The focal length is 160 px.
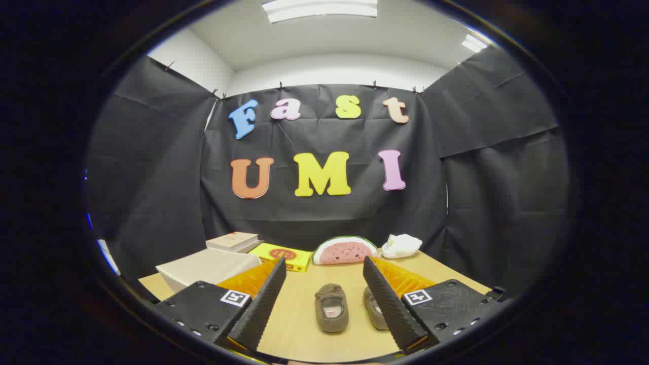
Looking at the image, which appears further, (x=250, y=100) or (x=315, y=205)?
(x=250, y=100)

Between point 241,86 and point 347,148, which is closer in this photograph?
point 347,148

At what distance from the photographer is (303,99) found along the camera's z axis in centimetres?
113.4

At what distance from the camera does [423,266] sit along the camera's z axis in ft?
1.783

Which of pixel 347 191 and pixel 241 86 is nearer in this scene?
pixel 347 191

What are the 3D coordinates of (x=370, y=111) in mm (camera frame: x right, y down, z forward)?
(318, -643, 1100)

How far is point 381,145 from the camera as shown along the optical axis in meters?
1.059

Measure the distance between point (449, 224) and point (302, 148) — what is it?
3.926 feet

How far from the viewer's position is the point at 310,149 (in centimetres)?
106.3

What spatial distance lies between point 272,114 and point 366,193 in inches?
38.54

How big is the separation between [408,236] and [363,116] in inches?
38.25

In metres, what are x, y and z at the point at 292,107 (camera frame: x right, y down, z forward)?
(-0.289, -0.703, 1.122)

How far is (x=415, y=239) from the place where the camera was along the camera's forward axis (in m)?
0.664

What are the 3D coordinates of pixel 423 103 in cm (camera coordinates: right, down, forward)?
(81.1, -81.5, 105.9)

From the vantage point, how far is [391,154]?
103.6 centimetres

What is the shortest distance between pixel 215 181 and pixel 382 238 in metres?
1.289

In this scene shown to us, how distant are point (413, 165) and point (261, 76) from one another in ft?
6.007

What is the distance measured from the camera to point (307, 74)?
4.103ft

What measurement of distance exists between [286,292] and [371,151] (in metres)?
1.021

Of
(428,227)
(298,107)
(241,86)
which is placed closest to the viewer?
(428,227)

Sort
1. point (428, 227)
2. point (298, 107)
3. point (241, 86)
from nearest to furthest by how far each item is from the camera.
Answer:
1. point (428, 227)
2. point (298, 107)
3. point (241, 86)

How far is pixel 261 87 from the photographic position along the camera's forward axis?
1252 millimetres

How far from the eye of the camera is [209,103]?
1.049 m
